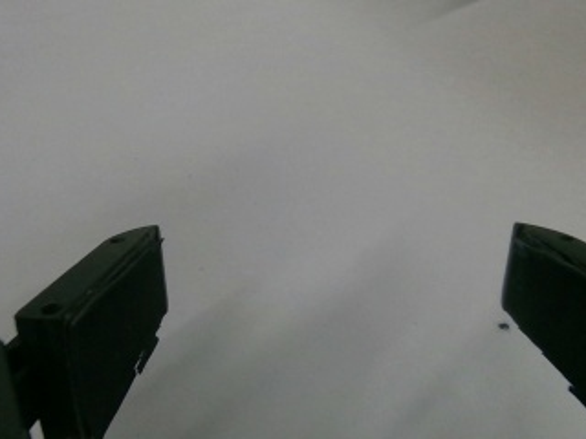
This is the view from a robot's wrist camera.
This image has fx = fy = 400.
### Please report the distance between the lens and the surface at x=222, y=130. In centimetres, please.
I'd say 17.3 centimetres.

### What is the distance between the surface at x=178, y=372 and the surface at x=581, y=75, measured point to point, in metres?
0.257 metres

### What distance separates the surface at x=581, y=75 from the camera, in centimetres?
22.3 centimetres from the camera.

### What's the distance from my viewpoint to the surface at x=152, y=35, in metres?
Approximately 0.210 metres.

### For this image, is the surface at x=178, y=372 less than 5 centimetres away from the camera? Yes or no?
no

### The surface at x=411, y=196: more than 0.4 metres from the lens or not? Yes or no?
no

